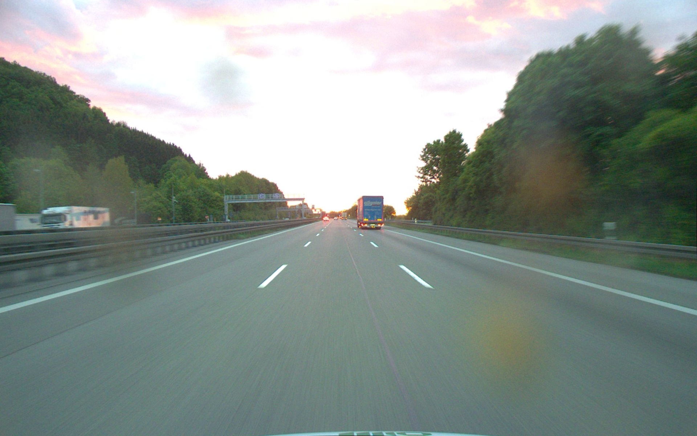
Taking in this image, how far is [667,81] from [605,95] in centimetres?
498

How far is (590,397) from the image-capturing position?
17.0 ft

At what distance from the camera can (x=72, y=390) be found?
5.41 meters

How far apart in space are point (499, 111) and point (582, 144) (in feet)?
30.4

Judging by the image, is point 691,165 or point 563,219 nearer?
point 691,165

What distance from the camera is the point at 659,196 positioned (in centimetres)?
2499

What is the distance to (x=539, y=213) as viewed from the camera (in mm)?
39053

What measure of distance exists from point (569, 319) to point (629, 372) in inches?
117

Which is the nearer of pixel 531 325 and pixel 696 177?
pixel 531 325

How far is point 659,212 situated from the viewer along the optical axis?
25167 mm

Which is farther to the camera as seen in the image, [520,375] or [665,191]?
[665,191]

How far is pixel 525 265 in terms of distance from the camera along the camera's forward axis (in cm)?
1902

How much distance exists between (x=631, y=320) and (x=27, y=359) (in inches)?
326

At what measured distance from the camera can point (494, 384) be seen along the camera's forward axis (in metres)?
5.65

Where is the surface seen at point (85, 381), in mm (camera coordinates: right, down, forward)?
(-2636, 1559, 5753)

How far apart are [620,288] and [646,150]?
13516 millimetres

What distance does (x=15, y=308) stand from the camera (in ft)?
34.7

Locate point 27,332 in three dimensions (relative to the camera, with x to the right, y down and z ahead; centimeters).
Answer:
(-458, 157, 820)

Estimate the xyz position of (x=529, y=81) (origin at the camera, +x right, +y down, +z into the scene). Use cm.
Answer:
(1072, -771, 3587)

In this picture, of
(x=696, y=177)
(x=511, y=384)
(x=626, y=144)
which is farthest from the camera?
(x=626, y=144)

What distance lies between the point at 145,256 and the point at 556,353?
18625 millimetres

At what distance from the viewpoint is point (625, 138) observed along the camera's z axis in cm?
2977

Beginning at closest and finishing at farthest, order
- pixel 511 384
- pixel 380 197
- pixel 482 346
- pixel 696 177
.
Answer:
pixel 511 384
pixel 482 346
pixel 696 177
pixel 380 197
